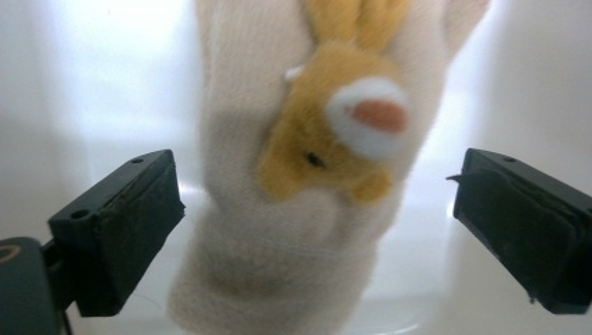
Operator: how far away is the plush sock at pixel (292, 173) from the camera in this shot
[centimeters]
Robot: approx. 8.4 centimetres
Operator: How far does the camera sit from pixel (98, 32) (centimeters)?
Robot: approx. 11.1 centimetres
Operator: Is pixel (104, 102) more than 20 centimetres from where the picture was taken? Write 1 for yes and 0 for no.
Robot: 0
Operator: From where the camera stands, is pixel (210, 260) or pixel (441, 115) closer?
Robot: pixel (210, 260)
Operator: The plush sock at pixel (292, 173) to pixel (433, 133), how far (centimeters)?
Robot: approx. 9.6 centimetres
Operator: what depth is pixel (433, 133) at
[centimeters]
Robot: approx. 14.8 centimetres
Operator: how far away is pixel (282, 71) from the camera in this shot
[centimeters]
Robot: approx. 8.2 centimetres
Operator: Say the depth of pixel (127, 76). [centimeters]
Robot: approx. 11.7 centimetres
